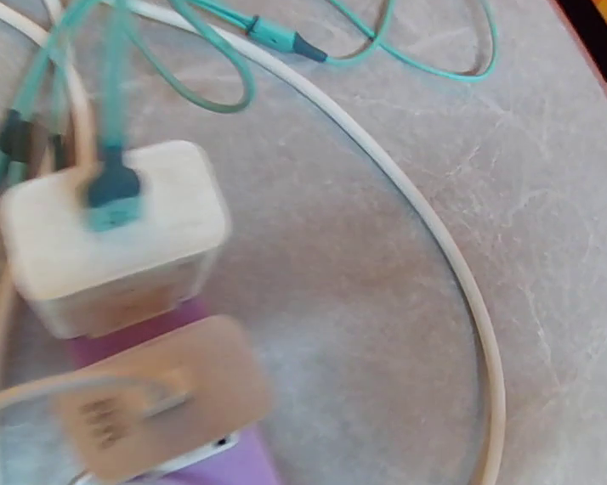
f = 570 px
[request] Guess how far the surface at 602,110 is from the lens.
[reply] around 0.347 meters
[request] depth of the surface at 45,480
[reply] around 0.183 meters
[request] distance camera the surface at 570,245
[reply] around 0.298 meters
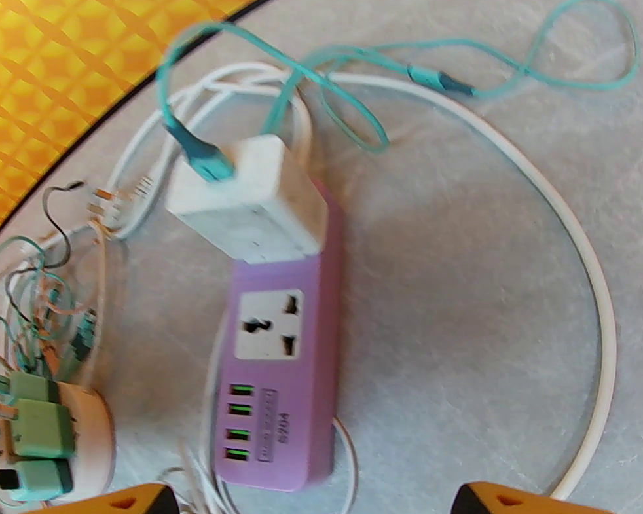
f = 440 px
[request] Guess how far the surface at 31,447 is from the lens.
[reply] around 0.229 meters
[request] depth of the surface at 627,475
[reply] around 0.132 meters
[request] distance camera the surface at 422,124
[reply] around 0.246 meters
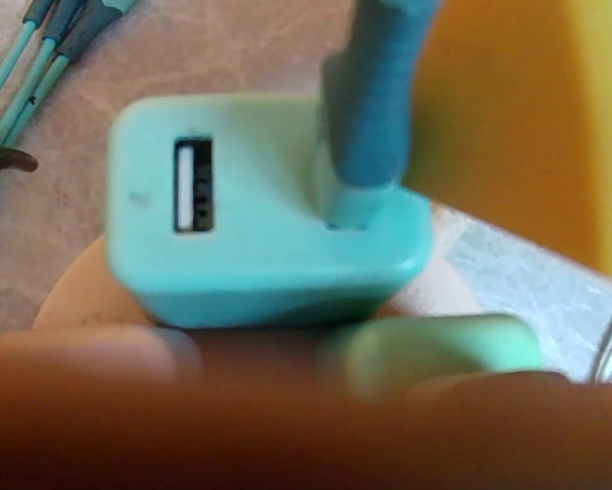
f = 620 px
[request] Guess how far the surface at 399,247 is from the lens.
[reply] around 0.072 meters
[request] depth of the surface at 594,56
[reply] around 0.042 meters
[request] distance camera the surface at 583,304
[reply] around 0.156 meters
